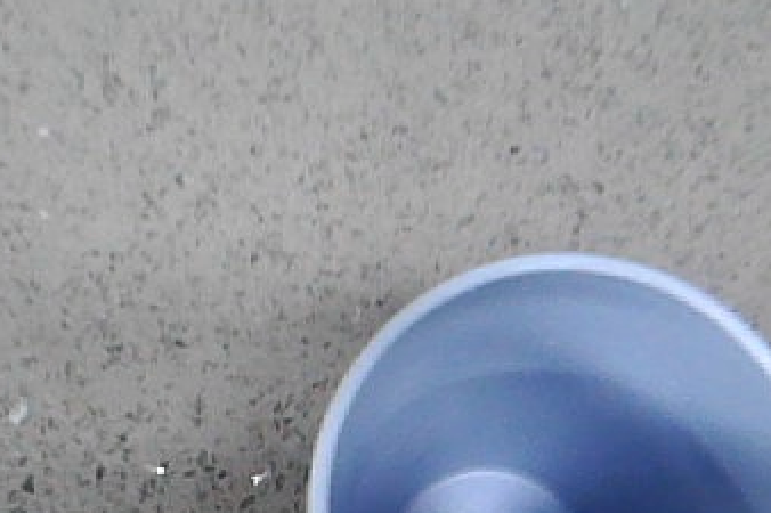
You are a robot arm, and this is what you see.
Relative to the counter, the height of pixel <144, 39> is 0.0 inches.
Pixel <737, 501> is 3.2 inches above the counter.
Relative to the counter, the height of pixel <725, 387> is 3.6 inches.
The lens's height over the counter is 10.4 inches.
